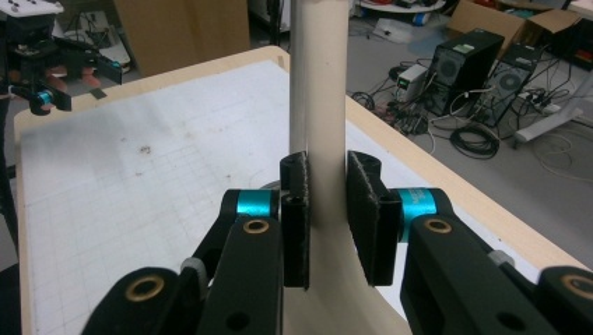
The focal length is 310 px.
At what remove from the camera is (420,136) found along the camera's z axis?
5.173 feet

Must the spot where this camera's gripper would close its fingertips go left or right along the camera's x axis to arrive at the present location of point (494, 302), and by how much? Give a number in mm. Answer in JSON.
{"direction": "right", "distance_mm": 21}

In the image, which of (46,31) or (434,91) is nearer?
(46,31)

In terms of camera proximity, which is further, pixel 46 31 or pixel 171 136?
pixel 171 136

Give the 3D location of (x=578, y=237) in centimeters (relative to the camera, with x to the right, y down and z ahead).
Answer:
(108.8, 27.5, 116.7)

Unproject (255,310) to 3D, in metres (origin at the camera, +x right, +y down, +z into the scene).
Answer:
(-0.006, 0.021, 0.045)

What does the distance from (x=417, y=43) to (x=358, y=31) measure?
0.482 meters

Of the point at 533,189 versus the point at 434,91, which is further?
the point at 434,91

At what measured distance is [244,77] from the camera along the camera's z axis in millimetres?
669

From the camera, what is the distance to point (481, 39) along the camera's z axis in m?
1.559

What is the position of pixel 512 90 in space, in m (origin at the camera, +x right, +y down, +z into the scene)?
(1.044, -0.373, 1.457)

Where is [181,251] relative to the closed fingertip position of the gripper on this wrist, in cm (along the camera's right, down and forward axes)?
(-14.9, 9.7, 25.6)

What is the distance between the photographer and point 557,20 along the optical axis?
6.487ft

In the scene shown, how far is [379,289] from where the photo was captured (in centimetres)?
34.1

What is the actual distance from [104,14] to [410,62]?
212.3 cm

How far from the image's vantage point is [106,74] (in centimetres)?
42.5

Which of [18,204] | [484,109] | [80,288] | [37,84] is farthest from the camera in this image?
[484,109]

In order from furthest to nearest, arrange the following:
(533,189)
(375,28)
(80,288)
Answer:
(375,28) > (533,189) > (80,288)

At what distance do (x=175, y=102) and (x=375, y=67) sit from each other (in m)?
1.767

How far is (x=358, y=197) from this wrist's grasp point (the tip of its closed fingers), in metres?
0.024

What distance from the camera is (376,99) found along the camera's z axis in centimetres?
180.3

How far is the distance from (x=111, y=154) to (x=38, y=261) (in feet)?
0.614

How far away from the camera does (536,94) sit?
1756mm

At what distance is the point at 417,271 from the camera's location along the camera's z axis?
0.066 m

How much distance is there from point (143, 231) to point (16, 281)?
0.263m

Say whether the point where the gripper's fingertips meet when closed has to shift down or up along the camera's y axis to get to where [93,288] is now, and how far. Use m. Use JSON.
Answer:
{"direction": "down", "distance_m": 0.129}

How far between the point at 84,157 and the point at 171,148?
134 mm
